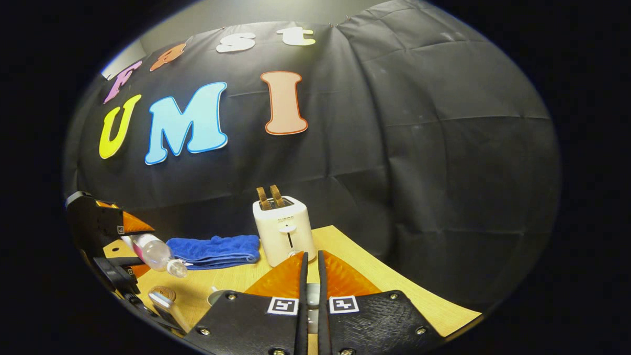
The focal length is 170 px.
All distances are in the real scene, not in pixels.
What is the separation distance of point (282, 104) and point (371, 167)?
41.5cm

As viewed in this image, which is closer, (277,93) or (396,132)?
(396,132)

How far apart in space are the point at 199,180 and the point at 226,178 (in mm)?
96

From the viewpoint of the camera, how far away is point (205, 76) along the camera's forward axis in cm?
44.3

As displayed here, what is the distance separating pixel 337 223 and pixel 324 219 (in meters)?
0.054

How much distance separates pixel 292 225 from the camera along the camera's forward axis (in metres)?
0.337

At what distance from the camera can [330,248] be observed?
16.73 inches

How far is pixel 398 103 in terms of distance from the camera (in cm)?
46.8

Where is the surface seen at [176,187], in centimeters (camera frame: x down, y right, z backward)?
(3.5, -46.4, -41.6)

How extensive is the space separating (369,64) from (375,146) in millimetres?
434

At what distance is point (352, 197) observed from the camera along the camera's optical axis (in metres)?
0.601

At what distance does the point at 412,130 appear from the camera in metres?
0.440

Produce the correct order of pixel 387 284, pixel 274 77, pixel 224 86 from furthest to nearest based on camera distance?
pixel 274 77, pixel 224 86, pixel 387 284

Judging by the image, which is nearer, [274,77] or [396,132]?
[396,132]

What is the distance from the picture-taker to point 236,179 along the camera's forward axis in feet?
1.652

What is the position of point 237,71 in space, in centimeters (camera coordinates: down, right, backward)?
(-49.2, -31.0, -49.1)

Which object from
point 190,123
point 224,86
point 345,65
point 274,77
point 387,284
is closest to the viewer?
point 387,284

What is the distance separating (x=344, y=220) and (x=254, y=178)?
372 millimetres

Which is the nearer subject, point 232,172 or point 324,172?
point 232,172

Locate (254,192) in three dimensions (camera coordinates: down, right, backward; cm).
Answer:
(5.5, -20.4, -53.0)

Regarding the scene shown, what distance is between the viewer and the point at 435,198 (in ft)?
1.268

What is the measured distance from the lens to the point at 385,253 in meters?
0.526

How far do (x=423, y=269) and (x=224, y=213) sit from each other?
2.259ft
